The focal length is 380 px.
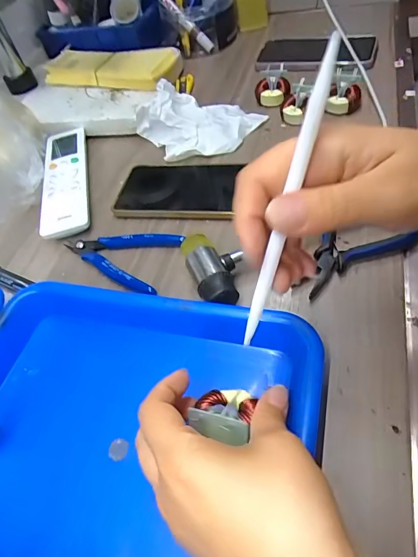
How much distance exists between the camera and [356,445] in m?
0.258

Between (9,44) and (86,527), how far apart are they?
2.008ft

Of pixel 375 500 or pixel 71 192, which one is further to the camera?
pixel 71 192

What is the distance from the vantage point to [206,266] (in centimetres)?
30.3

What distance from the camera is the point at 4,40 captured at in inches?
21.17

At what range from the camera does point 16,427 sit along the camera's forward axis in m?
0.276

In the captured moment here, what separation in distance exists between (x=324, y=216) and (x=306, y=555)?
0.129 m

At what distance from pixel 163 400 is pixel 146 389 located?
0.291 ft

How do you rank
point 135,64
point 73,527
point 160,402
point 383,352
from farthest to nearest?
point 135,64, point 383,352, point 73,527, point 160,402

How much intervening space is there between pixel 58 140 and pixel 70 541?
1.432 feet

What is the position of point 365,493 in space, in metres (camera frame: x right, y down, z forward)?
(0.097, 0.134, 0.240)

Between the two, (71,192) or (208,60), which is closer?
(71,192)

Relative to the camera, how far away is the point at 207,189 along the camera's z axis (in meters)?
0.627

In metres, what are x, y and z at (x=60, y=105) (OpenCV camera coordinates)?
(-0.203, -0.237, 0.525)

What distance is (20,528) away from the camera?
0.763 feet

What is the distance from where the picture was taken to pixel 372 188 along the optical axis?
0.512 ft

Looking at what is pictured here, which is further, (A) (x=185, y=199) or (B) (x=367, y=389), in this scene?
(A) (x=185, y=199)

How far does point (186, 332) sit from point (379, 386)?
139 millimetres

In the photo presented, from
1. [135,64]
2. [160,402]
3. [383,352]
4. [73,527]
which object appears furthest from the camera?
[135,64]

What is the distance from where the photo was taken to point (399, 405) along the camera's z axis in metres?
0.245

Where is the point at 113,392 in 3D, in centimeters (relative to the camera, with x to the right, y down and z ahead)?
(-7.2, 8.6, 28.9)

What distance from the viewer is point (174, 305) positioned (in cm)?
28.6

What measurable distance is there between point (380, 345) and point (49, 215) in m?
0.327
